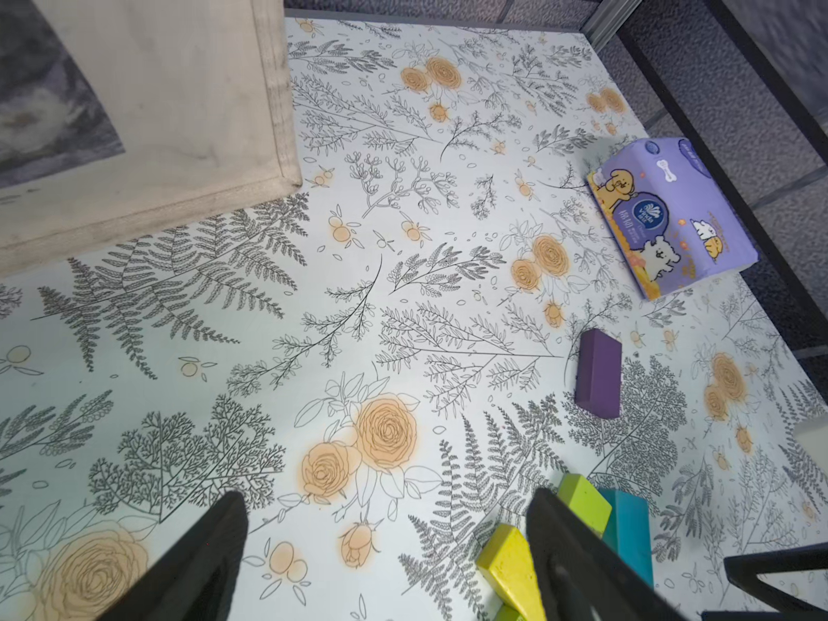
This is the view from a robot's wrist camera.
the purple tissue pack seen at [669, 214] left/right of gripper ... right
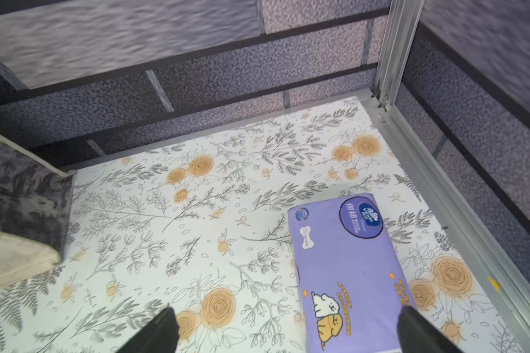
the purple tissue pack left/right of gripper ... right
